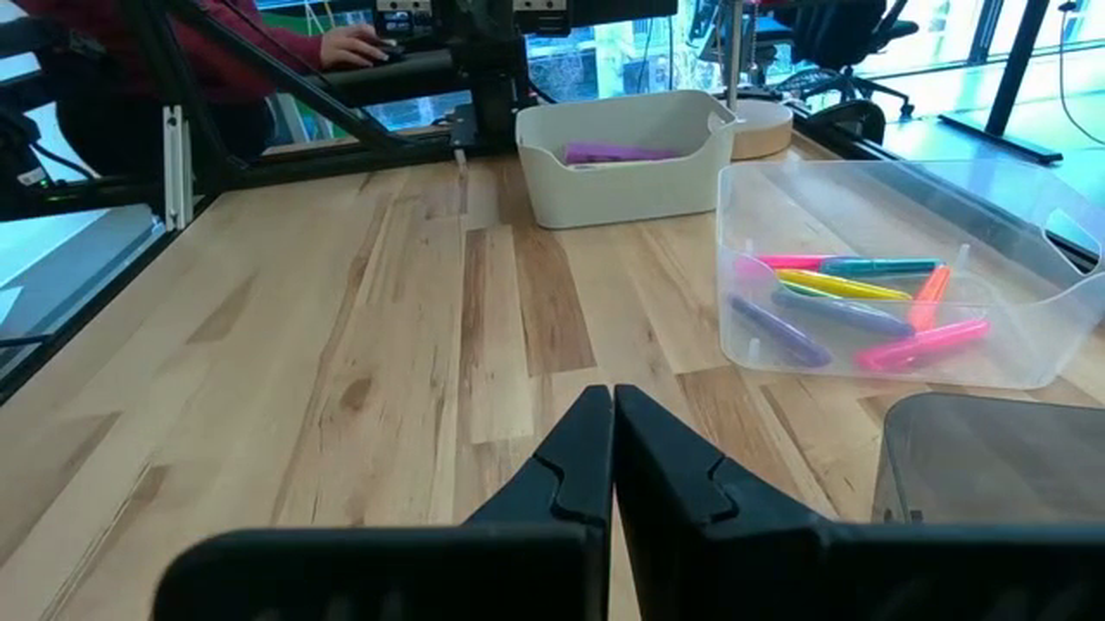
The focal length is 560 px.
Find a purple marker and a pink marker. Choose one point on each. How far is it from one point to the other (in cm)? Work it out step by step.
Purple marker: pixel (807, 354), depth ≈ 32.5 cm
Pink marker: pixel (891, 356), depth ≈ 31.6 cm
Gap across the image ≈ 4.5 cm
Depth gap = 32.5 - 31.6 = 0.9 cm
Total distance = √(gap across the image² + depth gap²) = √(4.5² + 0.9²) = 4.6 cm
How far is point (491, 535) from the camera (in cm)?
3.5
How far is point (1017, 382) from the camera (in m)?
0.30
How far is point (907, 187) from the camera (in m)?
0.46
